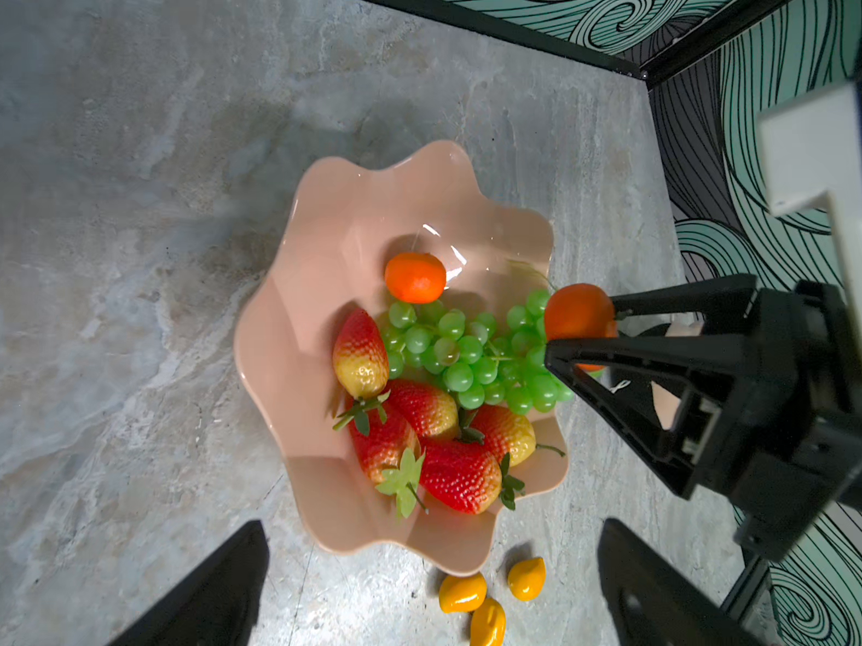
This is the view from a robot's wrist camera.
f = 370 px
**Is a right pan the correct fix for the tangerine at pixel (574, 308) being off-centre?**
Yes.

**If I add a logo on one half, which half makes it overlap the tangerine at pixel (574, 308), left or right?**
Right.

